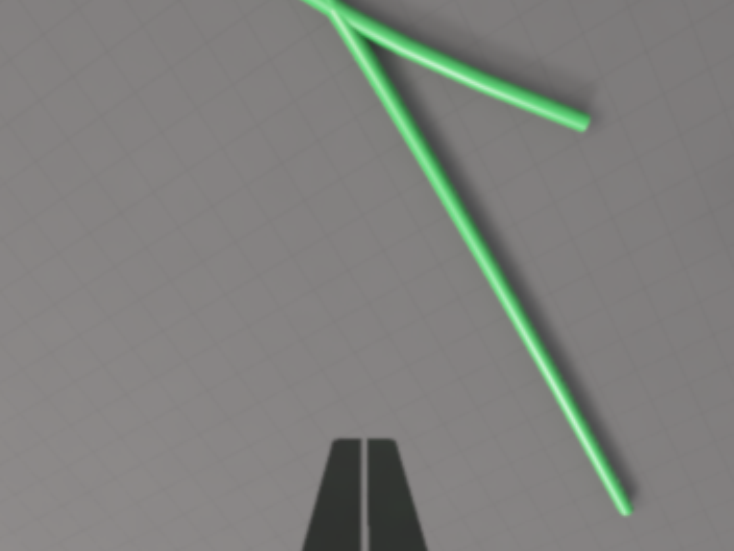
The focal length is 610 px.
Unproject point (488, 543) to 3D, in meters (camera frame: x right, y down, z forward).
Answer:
(0.051, 0.113, 0.254)

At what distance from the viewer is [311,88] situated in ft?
0.652

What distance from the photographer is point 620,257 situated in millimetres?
215

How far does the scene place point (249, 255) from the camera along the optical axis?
21.6 cm

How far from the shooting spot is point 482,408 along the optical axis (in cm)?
23.4

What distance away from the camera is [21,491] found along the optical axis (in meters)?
0.250

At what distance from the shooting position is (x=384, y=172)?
0.207 m

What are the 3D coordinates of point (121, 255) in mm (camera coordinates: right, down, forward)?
(-88, -7, 217)

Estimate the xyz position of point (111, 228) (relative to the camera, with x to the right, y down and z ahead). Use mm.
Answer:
(-90, -16, 214)

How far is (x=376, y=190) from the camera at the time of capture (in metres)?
0.209

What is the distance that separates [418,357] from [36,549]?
0.190 m

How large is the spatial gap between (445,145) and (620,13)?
2.51 inches

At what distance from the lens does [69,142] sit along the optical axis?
0.205 m

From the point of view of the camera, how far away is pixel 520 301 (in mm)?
220
